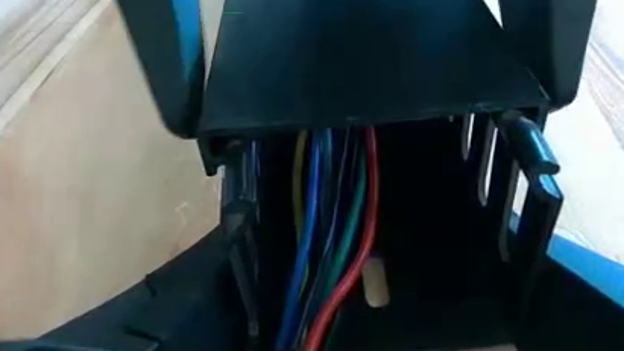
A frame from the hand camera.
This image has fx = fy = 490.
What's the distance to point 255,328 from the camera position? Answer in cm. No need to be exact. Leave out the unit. 9
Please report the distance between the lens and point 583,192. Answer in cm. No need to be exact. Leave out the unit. 13
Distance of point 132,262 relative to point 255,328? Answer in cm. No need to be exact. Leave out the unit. 6
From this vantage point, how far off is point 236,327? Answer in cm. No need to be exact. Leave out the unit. 9
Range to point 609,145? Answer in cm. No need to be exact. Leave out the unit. 14
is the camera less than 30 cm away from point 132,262 yes
